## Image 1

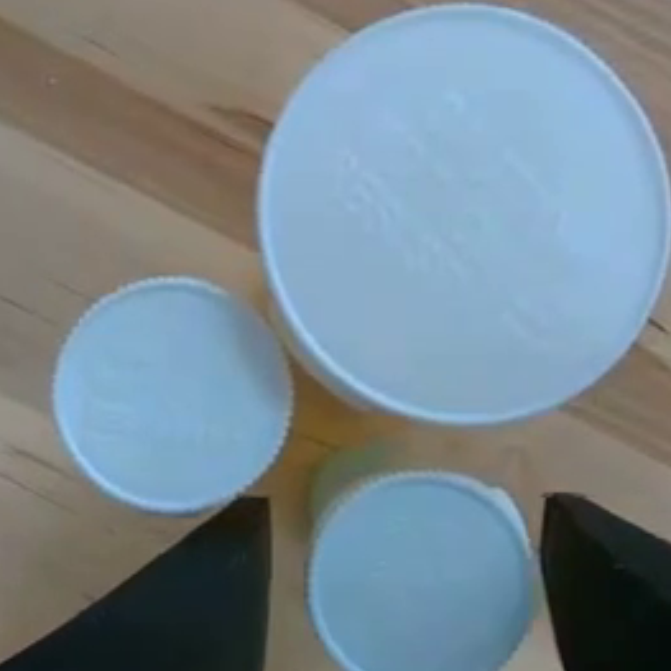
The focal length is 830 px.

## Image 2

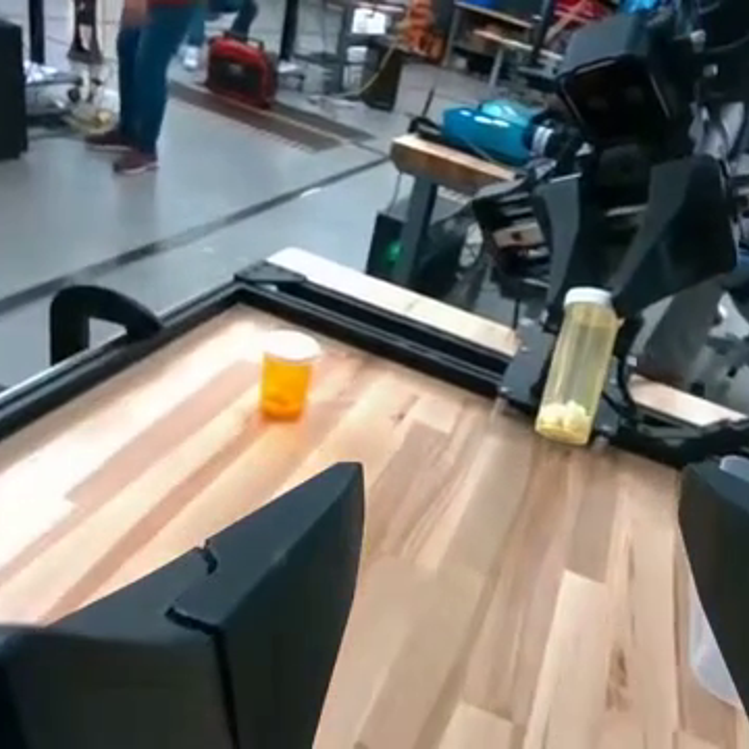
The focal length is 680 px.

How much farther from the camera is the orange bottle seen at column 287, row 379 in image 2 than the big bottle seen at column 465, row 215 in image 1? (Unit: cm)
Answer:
48.4 centimetres
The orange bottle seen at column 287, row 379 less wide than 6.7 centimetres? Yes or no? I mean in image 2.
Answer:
yes
